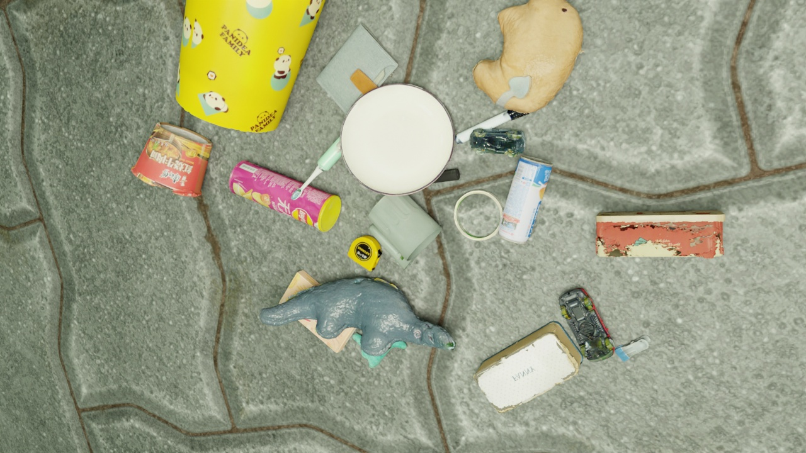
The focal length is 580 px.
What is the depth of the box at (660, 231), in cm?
84.0
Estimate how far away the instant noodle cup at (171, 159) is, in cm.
114.1
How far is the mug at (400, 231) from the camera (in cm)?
101.0
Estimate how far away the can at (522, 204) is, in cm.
92.4
